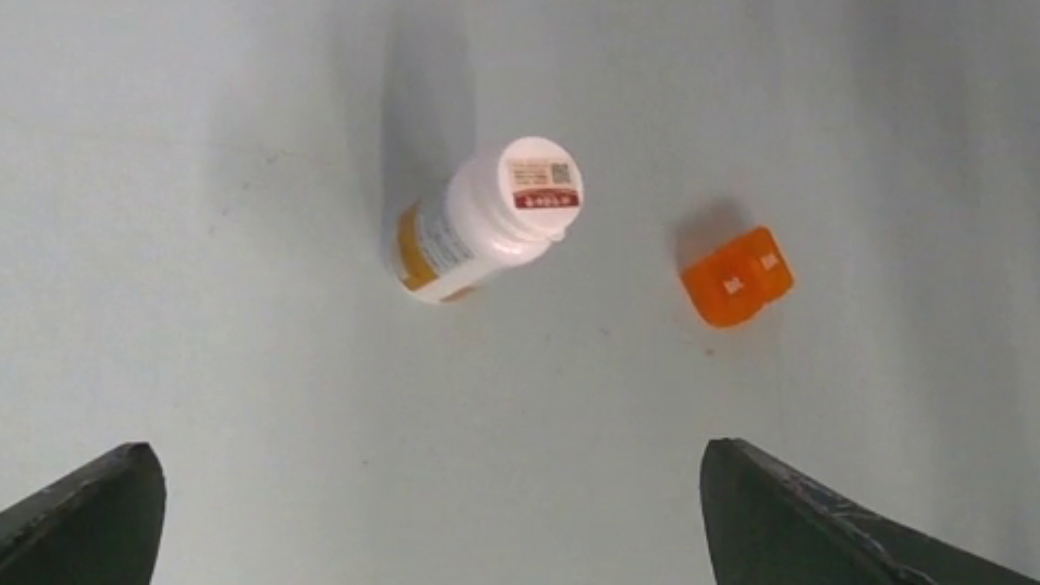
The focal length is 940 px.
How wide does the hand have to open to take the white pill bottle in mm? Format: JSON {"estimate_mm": 43}
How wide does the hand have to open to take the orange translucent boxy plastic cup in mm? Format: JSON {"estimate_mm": 54}
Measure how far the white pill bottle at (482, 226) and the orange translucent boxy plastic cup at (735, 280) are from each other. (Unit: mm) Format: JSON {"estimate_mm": 200}
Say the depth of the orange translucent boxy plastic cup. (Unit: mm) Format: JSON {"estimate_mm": 508}
